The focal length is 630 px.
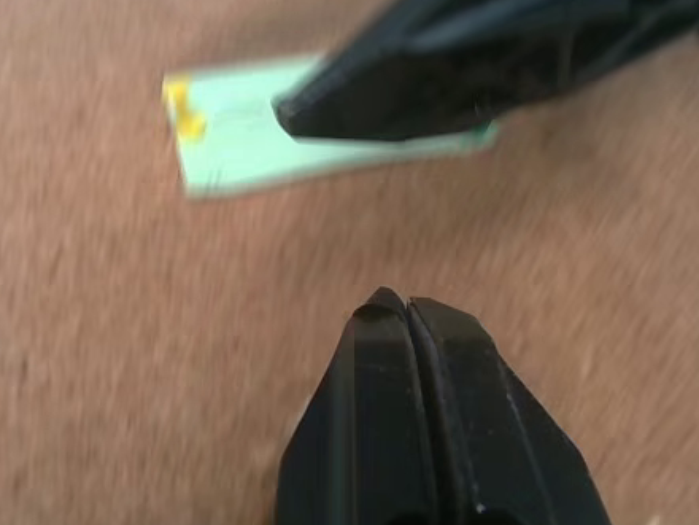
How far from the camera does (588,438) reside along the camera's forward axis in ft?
0.311

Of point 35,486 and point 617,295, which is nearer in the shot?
point 35,486

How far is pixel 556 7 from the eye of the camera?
9.1 cm

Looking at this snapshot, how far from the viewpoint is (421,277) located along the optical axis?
0.117m

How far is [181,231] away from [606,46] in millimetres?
84

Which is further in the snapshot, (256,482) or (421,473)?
(256,482)

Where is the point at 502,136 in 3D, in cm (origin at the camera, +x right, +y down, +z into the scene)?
(3.6, -3.0, 14.6)

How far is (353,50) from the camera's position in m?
0.098

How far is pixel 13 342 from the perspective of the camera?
0.105 m

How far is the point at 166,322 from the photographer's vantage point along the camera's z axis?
4.25 inches

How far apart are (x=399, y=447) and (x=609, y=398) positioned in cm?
5.1

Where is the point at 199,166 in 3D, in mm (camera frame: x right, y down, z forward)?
(-33, -21, 138)

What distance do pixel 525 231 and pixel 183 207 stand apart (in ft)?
0.228

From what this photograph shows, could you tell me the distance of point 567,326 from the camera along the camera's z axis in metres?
0.108

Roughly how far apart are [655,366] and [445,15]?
2.61 inches

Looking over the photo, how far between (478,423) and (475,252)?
0.196 feet

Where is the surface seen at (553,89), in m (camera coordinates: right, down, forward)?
(0.037, -0.031, 0.111)

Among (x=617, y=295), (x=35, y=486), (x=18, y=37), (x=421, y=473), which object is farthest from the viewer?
(x=18, y=37)

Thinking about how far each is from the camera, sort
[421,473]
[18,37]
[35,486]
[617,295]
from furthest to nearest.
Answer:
[18,37] > [617,295] > [35,486] > [421,473]

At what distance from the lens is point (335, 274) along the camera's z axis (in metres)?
0.116

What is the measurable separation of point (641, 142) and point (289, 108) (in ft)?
0.289

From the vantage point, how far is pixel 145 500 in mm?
88

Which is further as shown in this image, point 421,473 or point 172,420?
point 172,420
